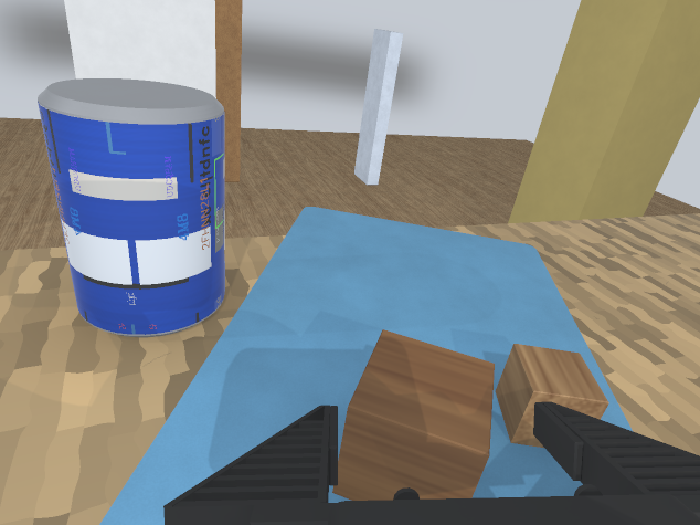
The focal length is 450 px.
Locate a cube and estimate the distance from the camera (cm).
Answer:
(548, 384), 18.3 cm

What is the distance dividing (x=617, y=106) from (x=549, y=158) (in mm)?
242

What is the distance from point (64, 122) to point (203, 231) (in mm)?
68

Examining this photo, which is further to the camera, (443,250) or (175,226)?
(443,250)

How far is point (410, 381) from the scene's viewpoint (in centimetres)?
15.4

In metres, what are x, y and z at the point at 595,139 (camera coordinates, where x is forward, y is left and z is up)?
(1.216, -0.670, 0.334)

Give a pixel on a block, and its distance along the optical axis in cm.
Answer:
[416,423], 13.8 cm

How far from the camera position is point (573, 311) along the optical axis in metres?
0.299

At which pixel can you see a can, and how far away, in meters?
[139, 200], 0.184 meters

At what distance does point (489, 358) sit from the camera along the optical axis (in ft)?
0.793

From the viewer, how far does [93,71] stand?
1650mm

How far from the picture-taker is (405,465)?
144 millimetres

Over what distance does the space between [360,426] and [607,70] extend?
134.7 cm

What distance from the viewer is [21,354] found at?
201 mm

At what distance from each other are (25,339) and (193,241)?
92 mm

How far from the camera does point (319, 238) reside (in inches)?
13.55

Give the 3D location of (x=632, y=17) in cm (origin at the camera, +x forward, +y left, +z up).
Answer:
(110.1, -69.6, 60.5)

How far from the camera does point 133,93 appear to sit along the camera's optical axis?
0.634 feet

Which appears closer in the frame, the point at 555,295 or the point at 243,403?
the point at 243,403
